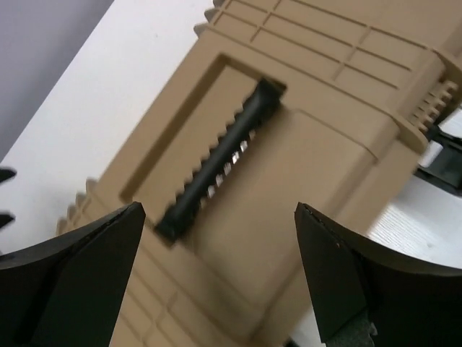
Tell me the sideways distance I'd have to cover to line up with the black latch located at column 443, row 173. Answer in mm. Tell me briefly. Best guess: 205 millimetres right.
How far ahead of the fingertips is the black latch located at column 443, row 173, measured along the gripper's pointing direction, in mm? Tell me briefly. 88 millimetres or so.
